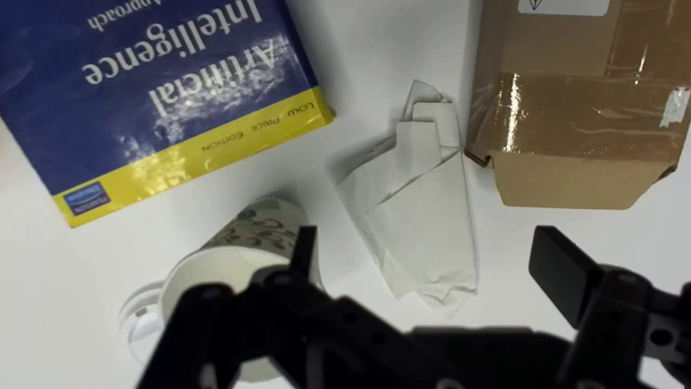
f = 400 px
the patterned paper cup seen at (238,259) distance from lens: 20.1 centimetres.
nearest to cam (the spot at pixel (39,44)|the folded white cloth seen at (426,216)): The spot at pixel (39,44).
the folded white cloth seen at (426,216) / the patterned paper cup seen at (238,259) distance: 16.9 centimetres.
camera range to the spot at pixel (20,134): 23.9 centimetres.
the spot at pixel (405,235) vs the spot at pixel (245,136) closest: The spot at pixel (245,136).
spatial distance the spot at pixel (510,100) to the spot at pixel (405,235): 13.2 centimetres.
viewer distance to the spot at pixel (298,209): 30.2 centimetres.
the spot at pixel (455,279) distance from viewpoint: 34.3 centimetres.
